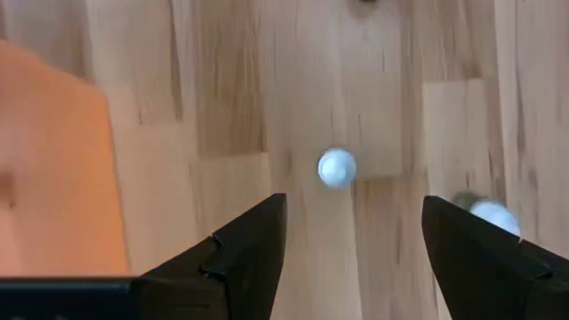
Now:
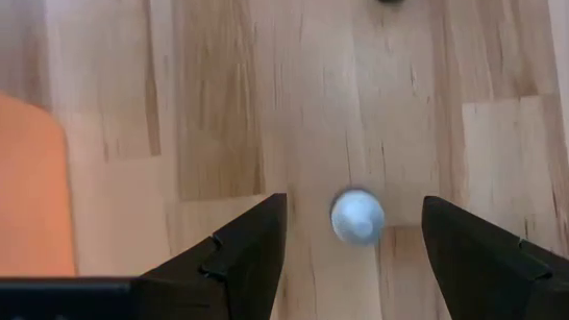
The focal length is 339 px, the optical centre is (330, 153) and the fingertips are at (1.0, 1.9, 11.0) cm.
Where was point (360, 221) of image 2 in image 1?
[341, 173]
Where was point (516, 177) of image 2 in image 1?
[461, 142]
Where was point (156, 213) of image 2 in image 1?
[182, 168]
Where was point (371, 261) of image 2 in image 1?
[349, 206]
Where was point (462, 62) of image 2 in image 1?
[423, 50]
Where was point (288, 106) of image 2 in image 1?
[285, 83]
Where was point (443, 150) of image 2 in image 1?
[406, 119]
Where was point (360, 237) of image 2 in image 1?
[340, 186]
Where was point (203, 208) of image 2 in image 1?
[219, 164]
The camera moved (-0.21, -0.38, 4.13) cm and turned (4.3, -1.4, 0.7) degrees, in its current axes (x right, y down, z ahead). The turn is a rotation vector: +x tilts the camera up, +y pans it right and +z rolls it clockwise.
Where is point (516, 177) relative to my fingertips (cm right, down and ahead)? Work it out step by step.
In image 1: (461, 142)
Lens distortion: small
Without the rotation = (461, 142) rotated by (-4.3, 1.4, -0.7) degrees = (471, 166)
Shift in x = 471 - 516 = -45 px
Pixels from centre = 471 - 330 = 141 px
Depth = (focal length × move right - pixels from centre × move ahead) / shift = (339 × (-0.21) - 141 × 4.13) / (-45) = (-71.19 - 582.33) / (-45) = -653.52 / (-45) = 14.5 cm
Right of the camera = (x - centre x) × depth / focal length = (516 - 330) × 14.5 / 339 = 8.0 cm
Down from the camera = (y - centre y) × depth / focal length = (177 - 153) × 14.5 / 339 = 1.0 cm
Offset = (right, down, depth) - fingertips = (8.0, 1.0, 14.5) - (1.0, 1.9, 11.0) = (7.0, -0.9, 3.5) cm
Between the fingers? no
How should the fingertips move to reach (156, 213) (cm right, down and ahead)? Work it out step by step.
In image 1: (182, 168)
Lens distortion: small
Without the rotation = (182, 168) rotated by (-4.3, 1.4, -0.7) degrees = (191, 195)
Shift in x = 191 - 156 = 35 px
Pixels from centre = 191 - 330 = -139 px
Depth = (focal length × move right - pixels from centre × move ahead) / shift = (339 × (-0.21) - (-139) × 4.13) / 35 = (-71.19 - (-574.07)) / 35 = 502.88 / 35 = 14.4 cm
Right of the camera = (x - centre x) × depth / focal length = (156 - 330) × 14.4 / 339 = -7.4 cm
Down from the camera = (y - centre y) × depth / focal length = (213 - 153) × 14.4 / 339 = 2.5 cm
Offset = (right, down, depth) - fingertips = (-7.4, 2.5, 14.4) - (1.0, 1.9, 11.0) = (-8.4, 0.6, 3.4) cm
Between the fingers? no
